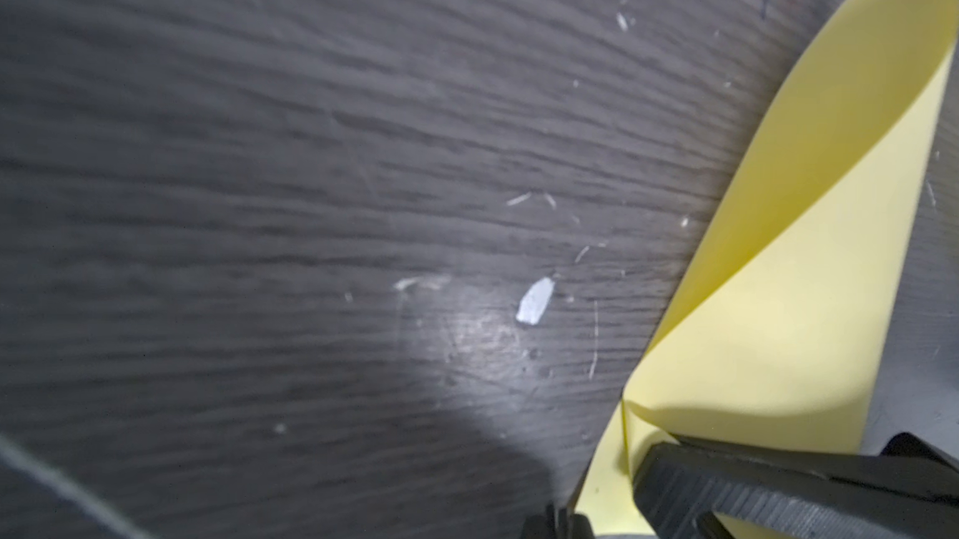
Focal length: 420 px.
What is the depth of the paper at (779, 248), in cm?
10.1
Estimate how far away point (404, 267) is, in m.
0.066
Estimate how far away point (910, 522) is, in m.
0.078
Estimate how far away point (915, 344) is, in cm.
18.7
